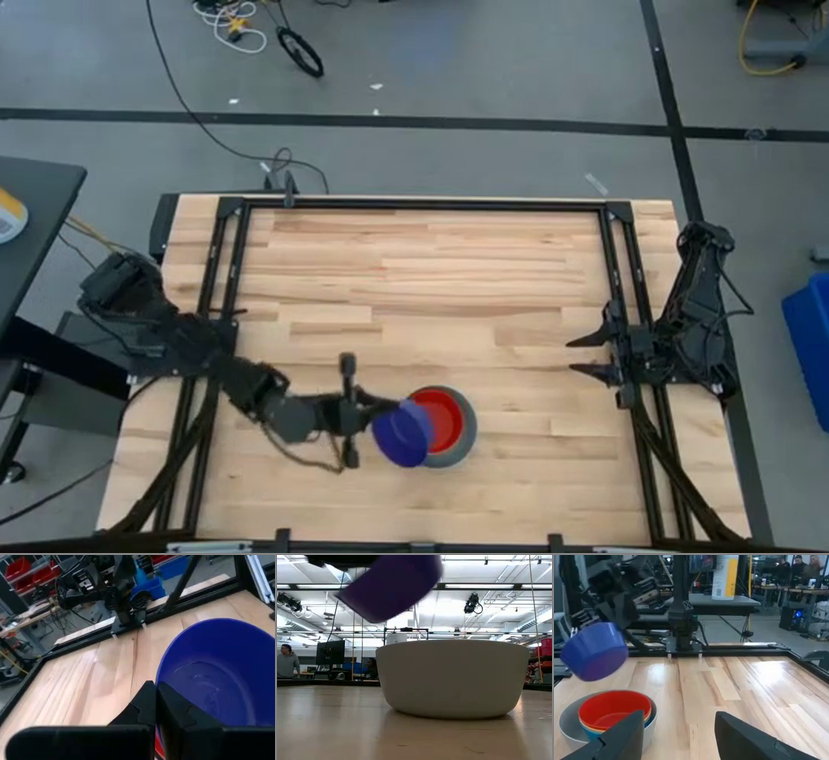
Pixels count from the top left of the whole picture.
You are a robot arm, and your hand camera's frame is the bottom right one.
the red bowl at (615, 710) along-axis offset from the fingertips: 27.7 centimeters
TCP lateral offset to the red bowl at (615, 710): 9.9 centimeters left
